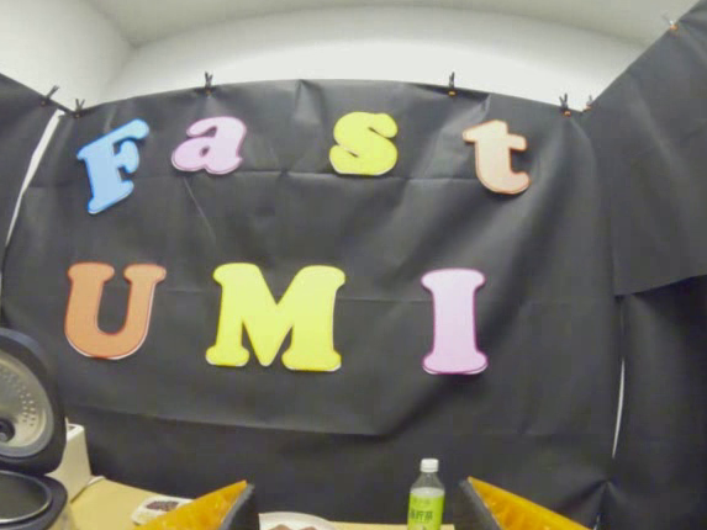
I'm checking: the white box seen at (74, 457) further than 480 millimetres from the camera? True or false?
true

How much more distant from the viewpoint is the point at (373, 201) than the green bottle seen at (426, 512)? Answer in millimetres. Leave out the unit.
541

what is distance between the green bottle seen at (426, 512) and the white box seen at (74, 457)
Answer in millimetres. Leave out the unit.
795

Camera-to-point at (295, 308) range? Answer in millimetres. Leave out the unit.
1028

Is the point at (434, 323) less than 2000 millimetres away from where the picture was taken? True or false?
true

